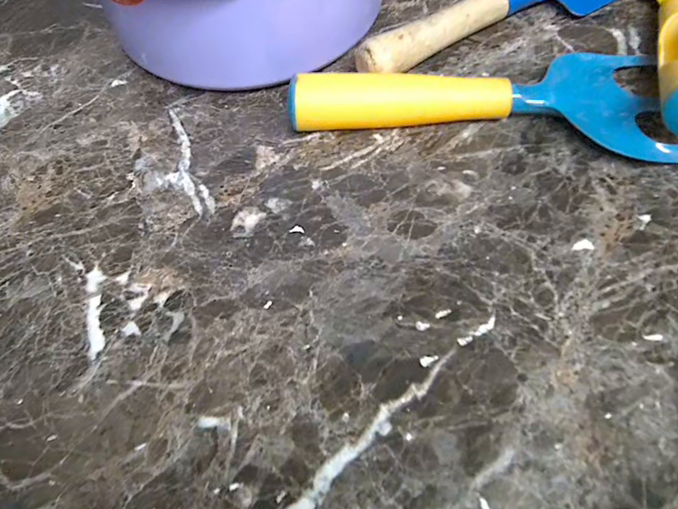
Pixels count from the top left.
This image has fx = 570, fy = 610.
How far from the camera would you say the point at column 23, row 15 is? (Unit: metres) 0.341 metres
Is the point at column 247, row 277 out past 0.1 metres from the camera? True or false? true
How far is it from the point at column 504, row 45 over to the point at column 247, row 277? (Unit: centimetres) 18.7 centimetres
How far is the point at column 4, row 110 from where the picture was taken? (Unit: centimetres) 29.0 centimetres
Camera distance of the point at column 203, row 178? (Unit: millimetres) 261 millimetres
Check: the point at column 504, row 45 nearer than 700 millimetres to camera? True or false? true
